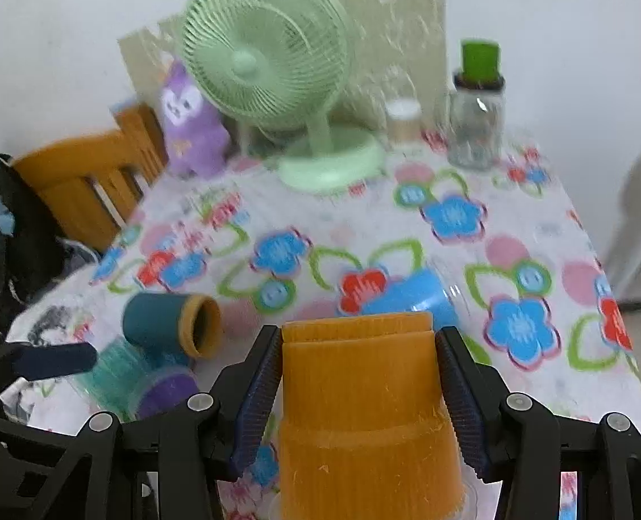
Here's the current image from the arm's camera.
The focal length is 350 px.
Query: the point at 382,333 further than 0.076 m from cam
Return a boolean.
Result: true
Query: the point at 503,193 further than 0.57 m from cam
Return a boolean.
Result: false
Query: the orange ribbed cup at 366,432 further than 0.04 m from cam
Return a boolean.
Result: true
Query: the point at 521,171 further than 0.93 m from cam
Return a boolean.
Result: false
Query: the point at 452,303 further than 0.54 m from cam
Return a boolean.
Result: false
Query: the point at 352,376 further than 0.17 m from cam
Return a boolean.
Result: false
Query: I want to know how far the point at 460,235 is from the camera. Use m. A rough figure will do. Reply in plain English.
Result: The distance between the lens and the point at 460,235 is 0.39 m.
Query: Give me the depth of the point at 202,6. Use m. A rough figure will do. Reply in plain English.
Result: The picture puts the point at 202,6 at a depth of 0.30 m.
